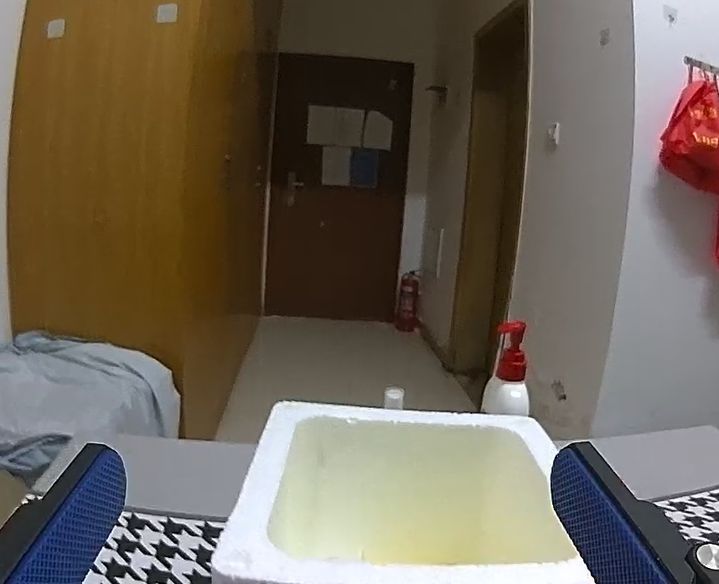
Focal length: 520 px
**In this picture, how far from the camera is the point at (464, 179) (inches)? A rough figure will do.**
About 115 in.

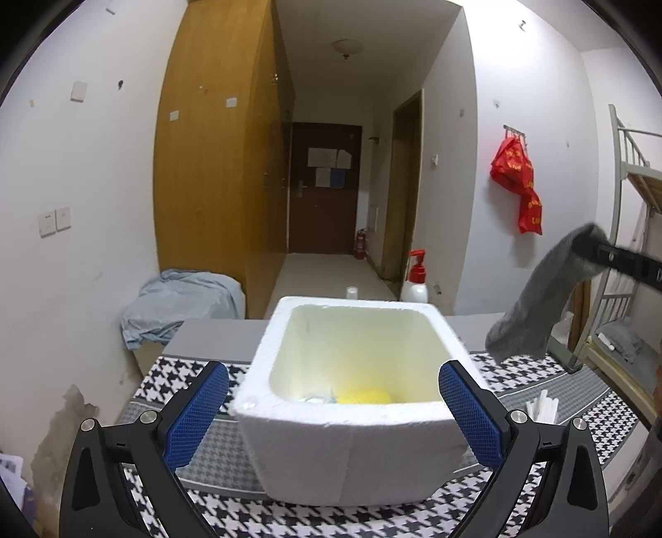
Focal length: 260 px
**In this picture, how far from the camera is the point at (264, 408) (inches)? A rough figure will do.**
About 5 in.

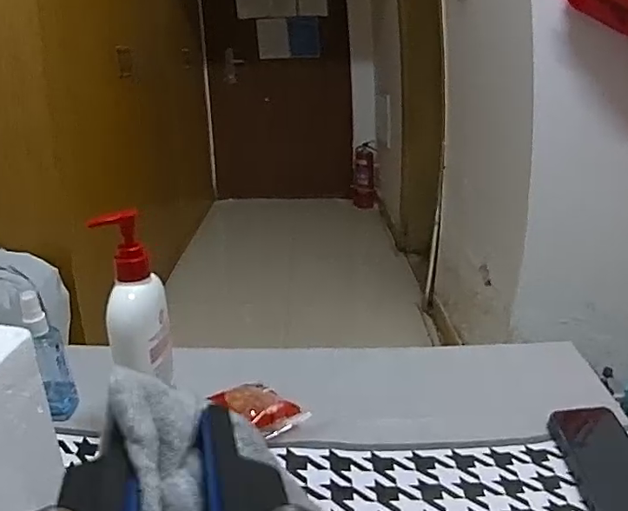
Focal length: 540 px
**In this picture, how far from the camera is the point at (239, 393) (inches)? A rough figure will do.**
About 18 in.

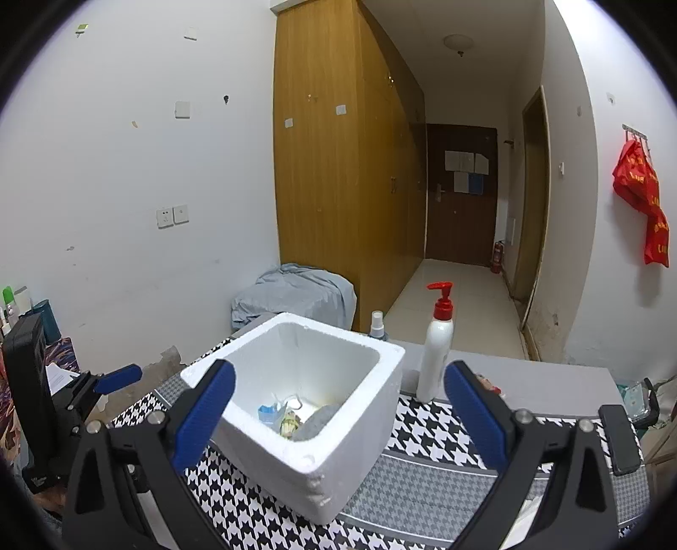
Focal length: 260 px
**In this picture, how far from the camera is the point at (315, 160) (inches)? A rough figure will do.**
About 54 in.

